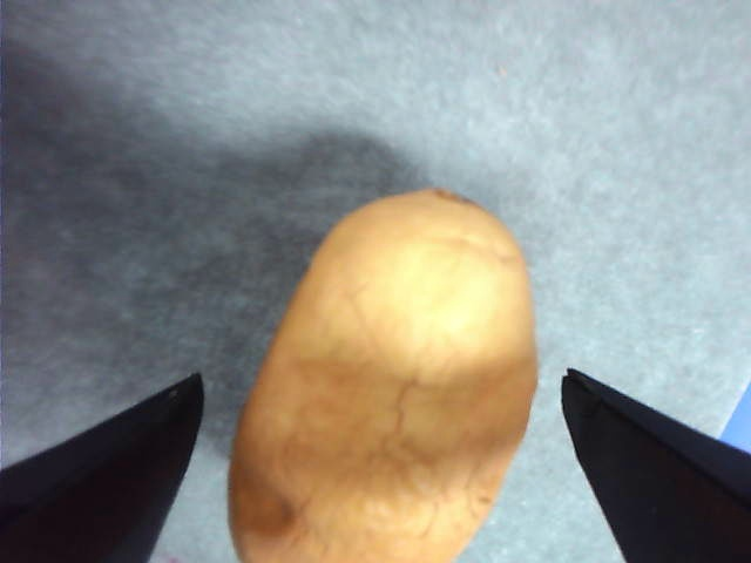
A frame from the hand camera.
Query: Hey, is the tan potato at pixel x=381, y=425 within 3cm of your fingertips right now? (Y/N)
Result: N
